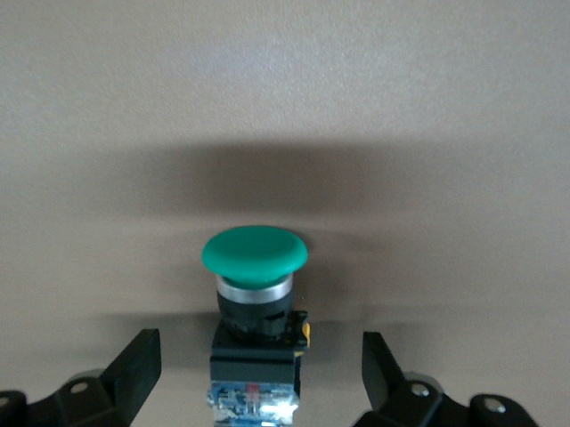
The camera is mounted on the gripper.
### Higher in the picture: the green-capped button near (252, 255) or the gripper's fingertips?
the green-capped button near (252, 255)

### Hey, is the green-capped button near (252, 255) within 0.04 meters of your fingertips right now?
no

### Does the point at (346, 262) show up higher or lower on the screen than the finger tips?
higher

